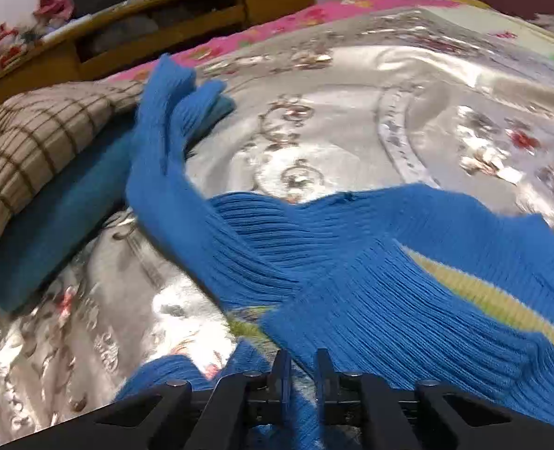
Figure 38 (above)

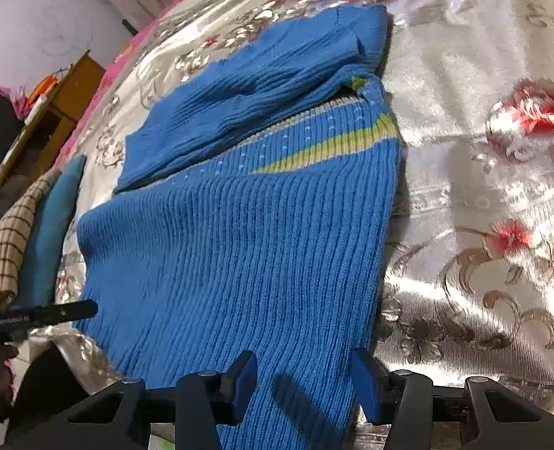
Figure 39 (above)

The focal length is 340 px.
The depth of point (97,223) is 34 cm.
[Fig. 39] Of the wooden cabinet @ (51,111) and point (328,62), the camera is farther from the wooden cabinet @ (51,111).
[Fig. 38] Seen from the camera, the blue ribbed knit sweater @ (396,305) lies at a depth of 17 cm.
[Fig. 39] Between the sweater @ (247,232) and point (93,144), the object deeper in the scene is point (93,144).
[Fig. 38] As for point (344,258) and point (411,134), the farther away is point (411,134).
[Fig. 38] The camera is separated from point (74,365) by 19 cm.
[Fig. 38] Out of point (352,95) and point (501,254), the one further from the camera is point (352,95).
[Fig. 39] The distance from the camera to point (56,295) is 45 cm.
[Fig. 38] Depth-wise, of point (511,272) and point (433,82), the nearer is point (511,272).
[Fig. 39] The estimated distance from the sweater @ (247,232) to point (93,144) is 54 cm.
